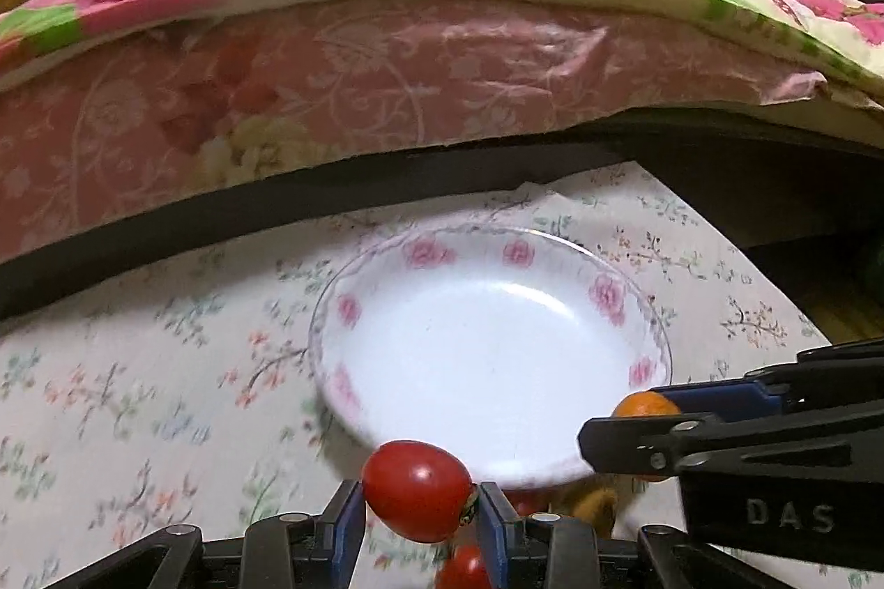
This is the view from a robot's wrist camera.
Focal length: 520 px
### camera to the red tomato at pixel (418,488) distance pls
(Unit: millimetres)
138mm

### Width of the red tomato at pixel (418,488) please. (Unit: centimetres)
3.1cm

